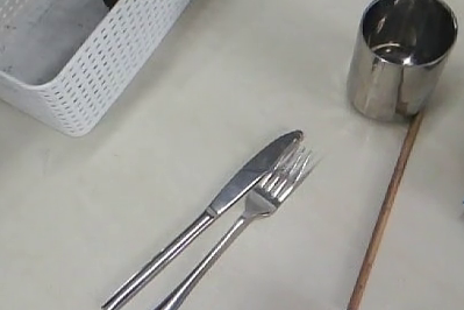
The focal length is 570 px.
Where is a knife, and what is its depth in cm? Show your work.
Location: (261, 164)
Edges: (104, 309), (297, 131)
Span in the image = sqrt((297 - 104)^2 + (309 - 131)^2) = 263 px
Physical span: about 20.9 cm
Distance from the camera = focal length * physical span / span in the image = 570 * 20.9 / 263 = 45.3 cm
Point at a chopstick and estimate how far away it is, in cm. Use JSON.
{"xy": [409, 138], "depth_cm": 45.5}
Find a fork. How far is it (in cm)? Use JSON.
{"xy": [291, 170], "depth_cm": 45.8}
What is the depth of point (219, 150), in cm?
47.3
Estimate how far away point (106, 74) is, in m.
0.46
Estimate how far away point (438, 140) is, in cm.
45.7
